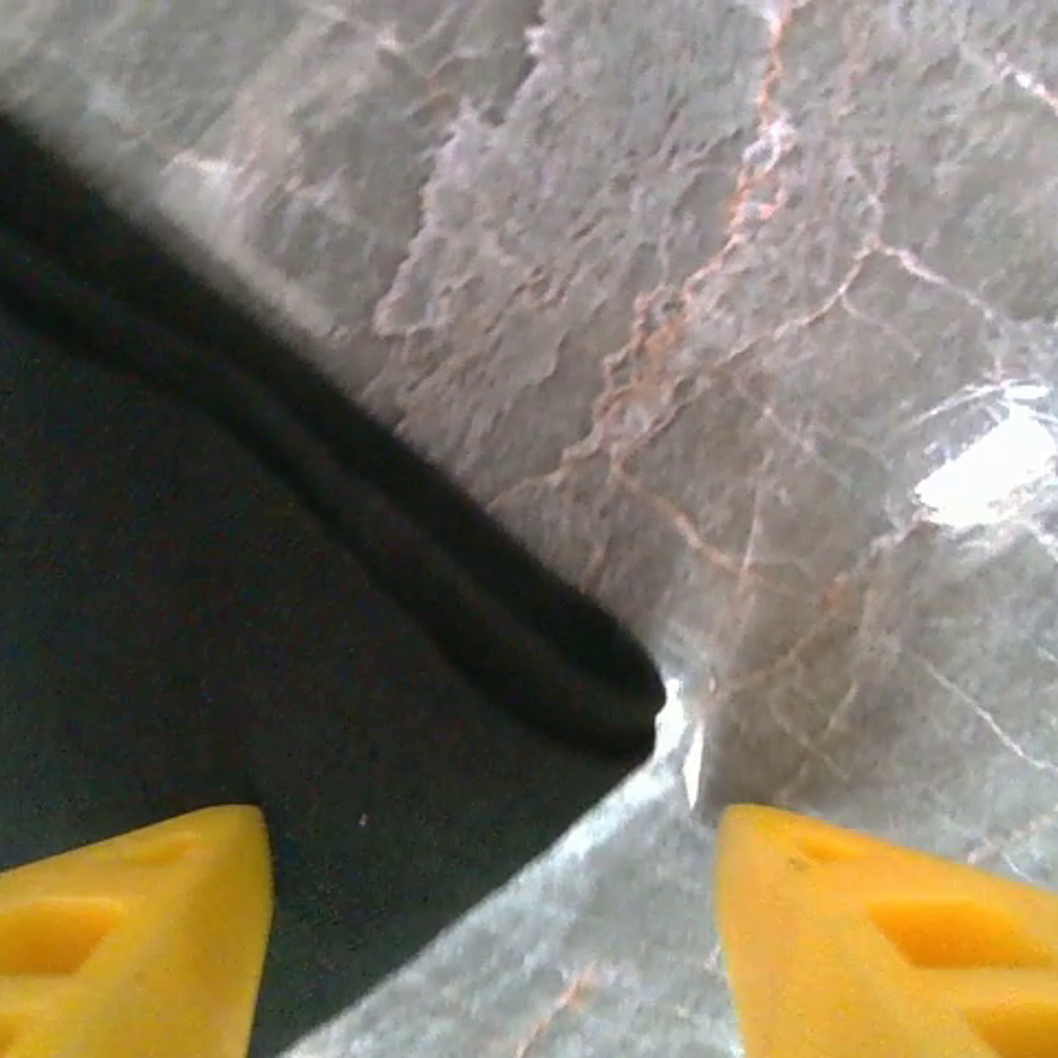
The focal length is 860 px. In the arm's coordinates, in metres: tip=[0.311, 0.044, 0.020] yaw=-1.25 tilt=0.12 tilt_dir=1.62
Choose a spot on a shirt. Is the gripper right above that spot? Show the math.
Shirt: at (106, 552)
Going straight down, the gripper lands at: (496, 824)
Gap right in the picture ≈ -0.040 m
Gap up in the picture ≈ 0.031 m
Picture right, in the arm's axes = (cos(yaw), sin(yaw)) = (cos(-1.25), sin(-1.25)) = (0.315, -0.949)
Picture up, in the arm's axes = (-sin(yaw), cos(yaw)) = (0.949, 0.315)
Move = gap right × picture right + gap up × picture up = -0.040 × (0.315, -0.949) + 0.031 × (0.949, 0.315) = (0.017, 0.048) m
Goal = tip + move = (0.311, 0.044) + (0.017, 0.048) = (0.328, 0.092) m
Length of the move = √(0.017² + 0.048²) = 0.051 m
Lined up (within 0.02 m)? 0.051 ≥ 0.02, so no
